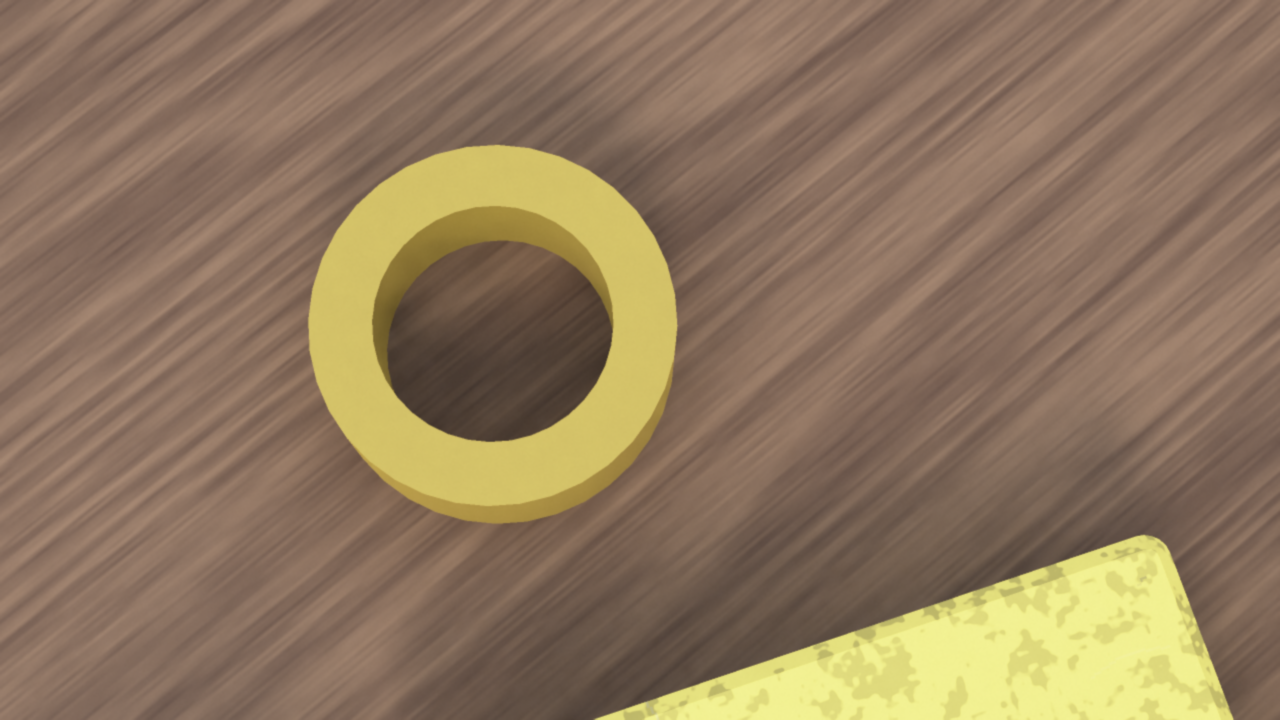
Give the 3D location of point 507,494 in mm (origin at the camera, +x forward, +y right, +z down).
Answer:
(298, -17, 18)

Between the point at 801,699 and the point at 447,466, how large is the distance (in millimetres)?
55

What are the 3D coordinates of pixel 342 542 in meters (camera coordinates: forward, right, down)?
(0.316, -0.041, 0.025)

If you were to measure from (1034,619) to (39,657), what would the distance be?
5.30 inches

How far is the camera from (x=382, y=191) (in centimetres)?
30.6

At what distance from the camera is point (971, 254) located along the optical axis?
0.32 meters

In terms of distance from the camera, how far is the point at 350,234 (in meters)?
0.30

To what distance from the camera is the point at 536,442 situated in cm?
29.9

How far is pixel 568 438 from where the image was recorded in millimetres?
300

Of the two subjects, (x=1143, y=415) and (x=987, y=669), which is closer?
(x=987, y=669)

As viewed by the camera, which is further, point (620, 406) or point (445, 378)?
point (445, 378)

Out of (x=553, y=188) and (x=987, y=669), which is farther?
(x=553, y=188)

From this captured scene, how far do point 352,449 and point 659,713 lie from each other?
0.206 ft

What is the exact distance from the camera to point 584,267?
0.32 meters

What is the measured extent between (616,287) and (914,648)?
0.202ft

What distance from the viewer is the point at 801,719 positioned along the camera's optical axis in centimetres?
28.5

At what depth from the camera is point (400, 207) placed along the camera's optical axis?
0.30 m

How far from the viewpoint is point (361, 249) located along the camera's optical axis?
0.998 ft

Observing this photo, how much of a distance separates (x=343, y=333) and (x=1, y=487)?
5.6 cm

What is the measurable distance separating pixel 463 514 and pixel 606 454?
0.02 m

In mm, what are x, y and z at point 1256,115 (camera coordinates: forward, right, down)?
(328, 89, -35)
